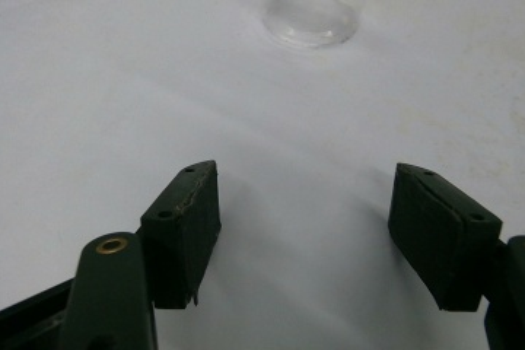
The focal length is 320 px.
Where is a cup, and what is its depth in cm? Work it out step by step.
Position in the image: (309, 18)
Edges: (263, 24), (358, 24)
Size in pixels = 358 - 263 = 95 px
Physical size ≈ 4.8 cm
Depth = focal length · physical size / size in pixels = 320 · 4.8 / 95 = 16.2 cm
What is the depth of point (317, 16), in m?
0.164
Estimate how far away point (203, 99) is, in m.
0.134
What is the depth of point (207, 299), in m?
0.096
